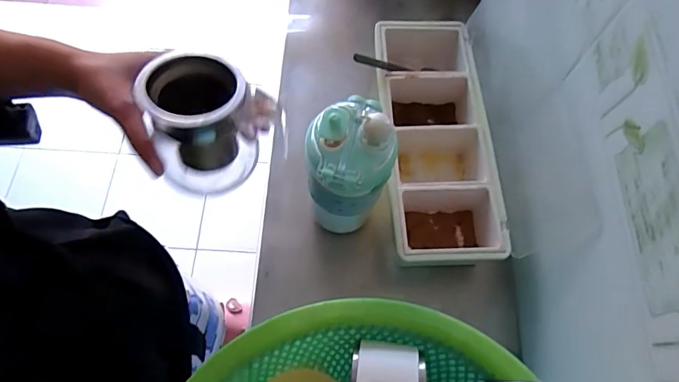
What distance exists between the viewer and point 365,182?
1.227 ft

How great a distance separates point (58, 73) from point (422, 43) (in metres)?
0.419

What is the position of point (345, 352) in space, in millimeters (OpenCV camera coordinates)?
(5, 148, 411)

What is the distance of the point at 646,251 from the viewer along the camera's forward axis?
301 millimetres

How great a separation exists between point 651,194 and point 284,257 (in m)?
0.349

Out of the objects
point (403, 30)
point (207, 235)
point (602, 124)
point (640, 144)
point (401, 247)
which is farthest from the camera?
point (207, 235)

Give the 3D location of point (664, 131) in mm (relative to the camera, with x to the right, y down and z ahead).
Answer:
(215, -40, 294)

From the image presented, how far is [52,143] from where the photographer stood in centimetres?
139.5

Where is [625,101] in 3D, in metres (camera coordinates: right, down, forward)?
(0.215, -0.067, 0.333)

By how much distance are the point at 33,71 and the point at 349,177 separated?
0.256 metres

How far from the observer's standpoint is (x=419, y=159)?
568 millimetres

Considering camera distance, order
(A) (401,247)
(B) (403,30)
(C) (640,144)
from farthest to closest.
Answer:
1. (B) (403,30)
2. (A) (401,247)
3. (C) (640,144)

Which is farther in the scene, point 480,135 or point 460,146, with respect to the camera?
point 460,146

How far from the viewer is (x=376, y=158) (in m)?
0.377

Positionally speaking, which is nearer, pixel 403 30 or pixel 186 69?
pixel 186 69

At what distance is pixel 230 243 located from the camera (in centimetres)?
131.5

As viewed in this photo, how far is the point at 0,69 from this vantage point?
1.098 feet

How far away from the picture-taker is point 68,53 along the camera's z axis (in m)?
0.337

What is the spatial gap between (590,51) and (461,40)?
0.203 meters

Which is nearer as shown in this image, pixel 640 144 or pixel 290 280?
pixel 640 144

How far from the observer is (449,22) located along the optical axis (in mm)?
566

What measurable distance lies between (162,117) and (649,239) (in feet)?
1.114

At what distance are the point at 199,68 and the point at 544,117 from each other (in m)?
0.346
